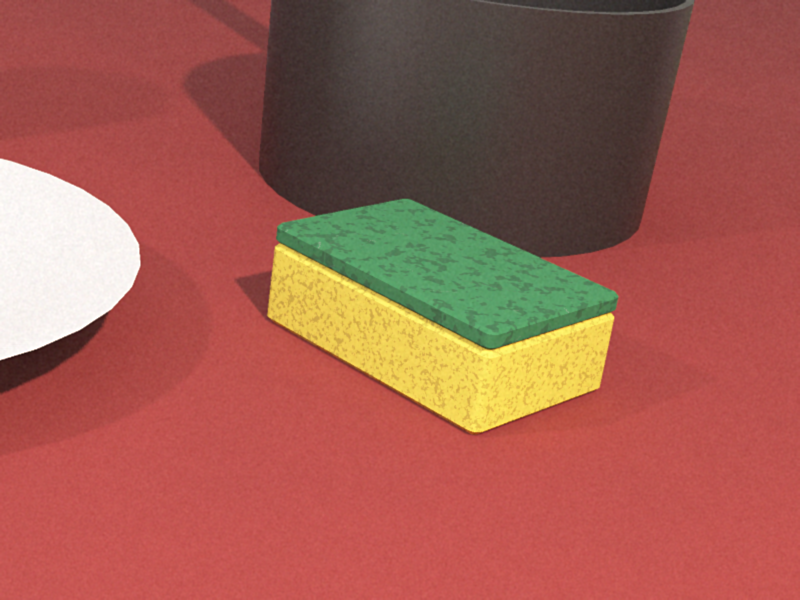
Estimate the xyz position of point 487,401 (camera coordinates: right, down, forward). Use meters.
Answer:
(0.025, 0.029, 0.411)

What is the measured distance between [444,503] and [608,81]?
0.22 m

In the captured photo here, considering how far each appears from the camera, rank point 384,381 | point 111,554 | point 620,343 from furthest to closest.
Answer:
point 620,343
point 384,381
point 111,554

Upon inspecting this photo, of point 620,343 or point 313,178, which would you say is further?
point 313,178

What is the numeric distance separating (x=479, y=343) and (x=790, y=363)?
144 mm

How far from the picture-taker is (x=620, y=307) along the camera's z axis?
52.2 centimetres

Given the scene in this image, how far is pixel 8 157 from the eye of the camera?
58.2 cm

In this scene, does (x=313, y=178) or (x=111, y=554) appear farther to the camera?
(x=313, y=178)

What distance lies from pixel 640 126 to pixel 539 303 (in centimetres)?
16.1

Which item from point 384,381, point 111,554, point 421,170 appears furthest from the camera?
point 421,170

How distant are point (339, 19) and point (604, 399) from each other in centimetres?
18.0

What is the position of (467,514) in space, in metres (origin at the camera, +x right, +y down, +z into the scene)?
(0.017, 0.055, 0.375)

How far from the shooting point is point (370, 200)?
1.807 feet

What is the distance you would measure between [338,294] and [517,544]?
11.0cm

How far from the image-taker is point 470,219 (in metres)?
0.55

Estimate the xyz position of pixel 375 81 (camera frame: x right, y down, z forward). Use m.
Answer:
(-0.009, -0.080, 0.534)

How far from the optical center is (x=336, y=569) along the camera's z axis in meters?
0.34

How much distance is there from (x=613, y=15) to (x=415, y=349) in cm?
17.1

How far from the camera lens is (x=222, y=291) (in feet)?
1.60

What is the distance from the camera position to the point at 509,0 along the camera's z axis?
2.214 ft

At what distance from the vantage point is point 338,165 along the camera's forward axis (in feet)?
1.82

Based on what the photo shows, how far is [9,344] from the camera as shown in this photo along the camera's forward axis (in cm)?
39.5
